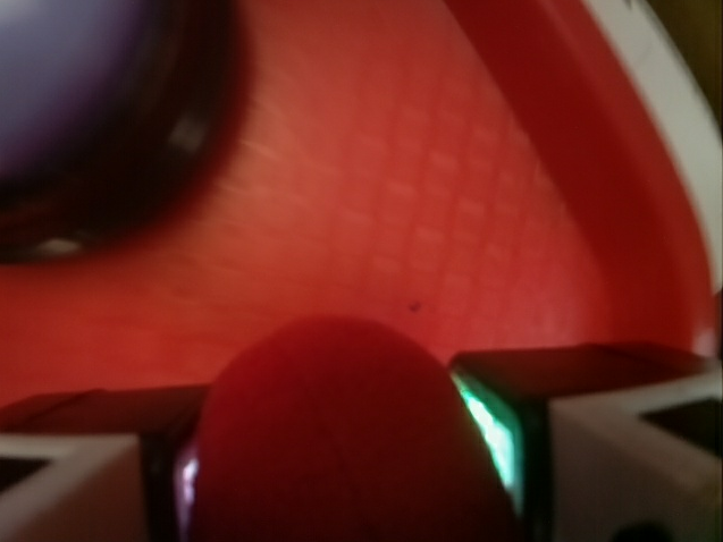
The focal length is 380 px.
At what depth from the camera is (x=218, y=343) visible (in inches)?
3.94

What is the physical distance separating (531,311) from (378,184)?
63 mm

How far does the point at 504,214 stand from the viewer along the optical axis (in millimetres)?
113

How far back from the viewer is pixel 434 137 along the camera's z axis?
4.14 inches

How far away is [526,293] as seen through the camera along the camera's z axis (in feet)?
0.386

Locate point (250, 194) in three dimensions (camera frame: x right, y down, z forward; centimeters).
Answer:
(-2.8, -2.0, 9.4)

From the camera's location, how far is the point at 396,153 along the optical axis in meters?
0.103

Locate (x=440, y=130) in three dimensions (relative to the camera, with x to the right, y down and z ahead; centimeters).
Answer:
(2.2, -3.9, 10.5)

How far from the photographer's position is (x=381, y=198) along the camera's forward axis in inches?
4.09

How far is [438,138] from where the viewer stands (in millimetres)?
106

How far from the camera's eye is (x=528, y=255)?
4.59 inches

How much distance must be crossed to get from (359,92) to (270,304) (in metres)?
0.061

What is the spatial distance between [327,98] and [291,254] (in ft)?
0.136

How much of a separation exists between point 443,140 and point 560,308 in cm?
6.5

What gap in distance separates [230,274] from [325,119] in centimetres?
4.7

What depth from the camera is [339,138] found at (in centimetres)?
9.8

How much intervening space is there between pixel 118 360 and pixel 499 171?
0.391 ft

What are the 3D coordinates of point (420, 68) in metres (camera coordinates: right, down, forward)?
(0.016, -0.054, 0.100)
